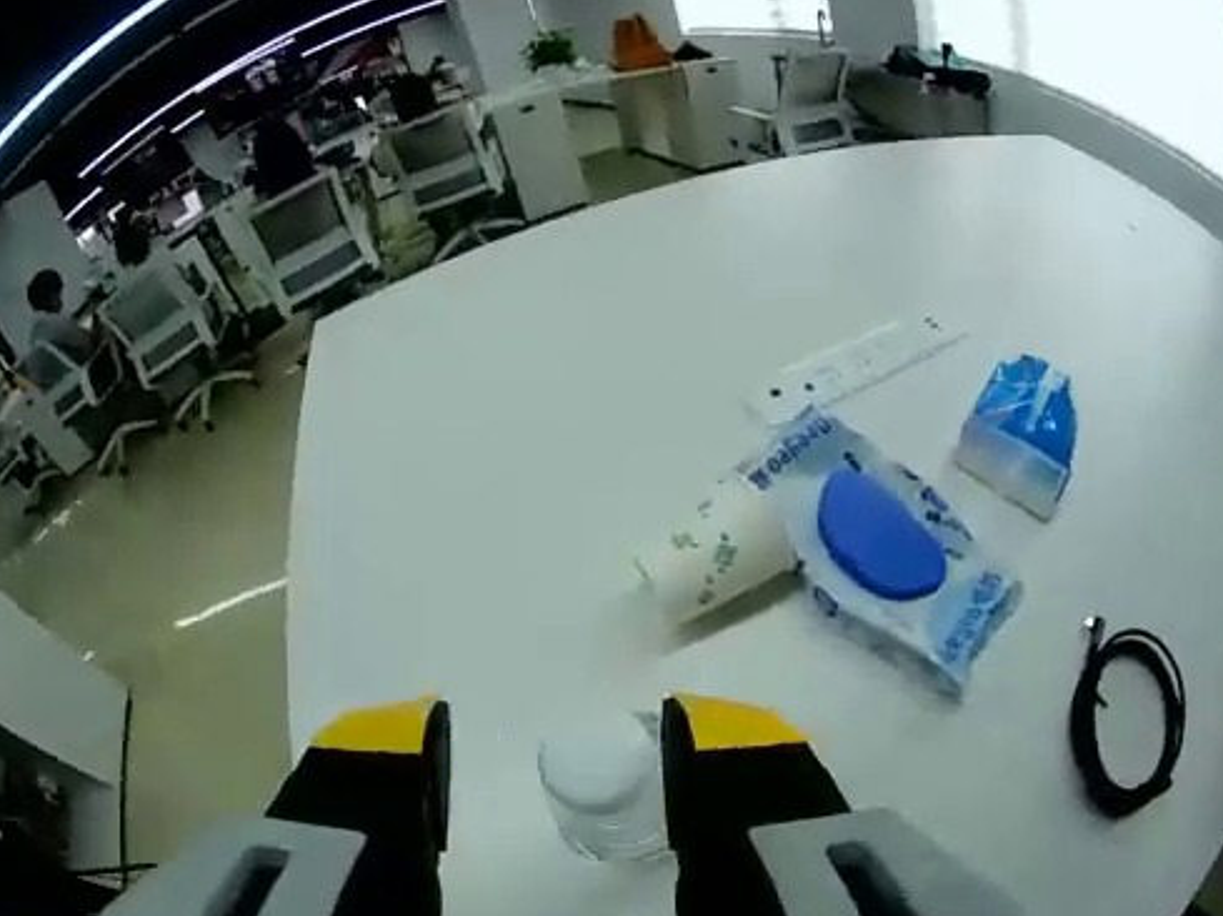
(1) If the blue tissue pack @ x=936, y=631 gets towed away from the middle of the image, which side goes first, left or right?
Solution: Right.
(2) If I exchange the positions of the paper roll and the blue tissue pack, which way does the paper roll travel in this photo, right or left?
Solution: Right.
